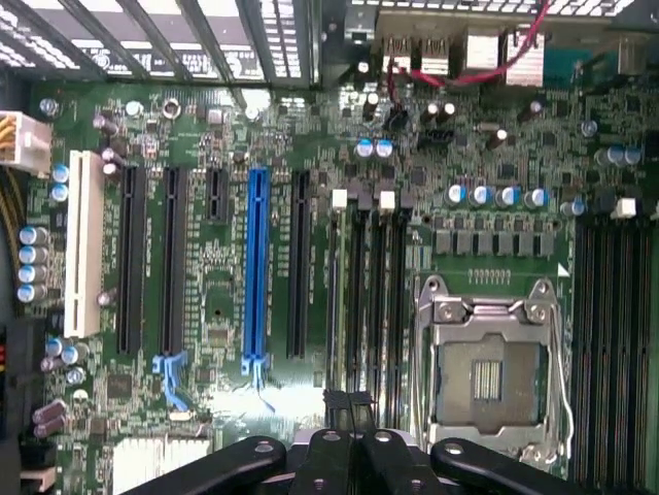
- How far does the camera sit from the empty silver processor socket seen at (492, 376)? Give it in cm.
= 20.1
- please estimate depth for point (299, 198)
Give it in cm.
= 19.4
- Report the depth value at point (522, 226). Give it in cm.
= 20.4
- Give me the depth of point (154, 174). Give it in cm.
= 20.0
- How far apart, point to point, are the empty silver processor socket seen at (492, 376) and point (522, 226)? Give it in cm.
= 7.7
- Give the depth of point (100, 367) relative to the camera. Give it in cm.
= 19.9
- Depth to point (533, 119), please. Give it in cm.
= 20.5
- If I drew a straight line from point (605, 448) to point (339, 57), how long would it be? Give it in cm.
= 23.7
